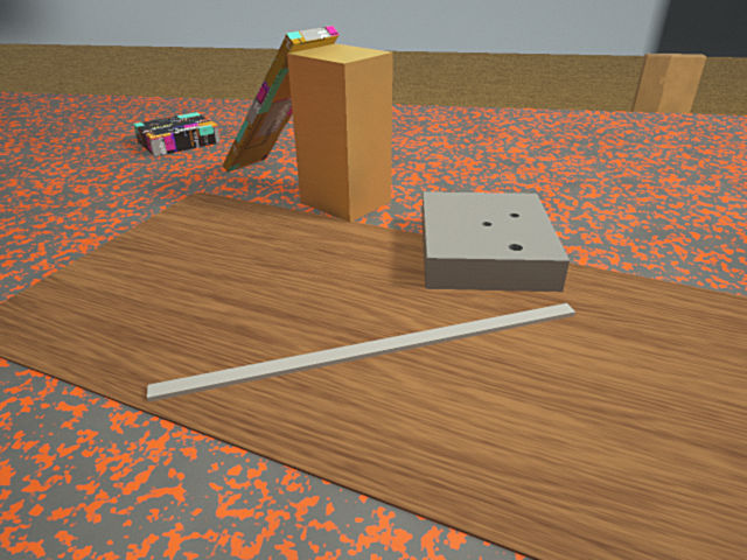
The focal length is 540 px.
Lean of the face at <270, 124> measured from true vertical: 41°
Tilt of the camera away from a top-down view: 57°
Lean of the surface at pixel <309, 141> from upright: 0°
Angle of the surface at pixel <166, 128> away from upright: 88°
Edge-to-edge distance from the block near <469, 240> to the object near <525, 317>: 1.7 cm
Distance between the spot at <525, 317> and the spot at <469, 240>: 6.8 cm
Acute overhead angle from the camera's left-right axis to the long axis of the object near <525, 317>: 17°
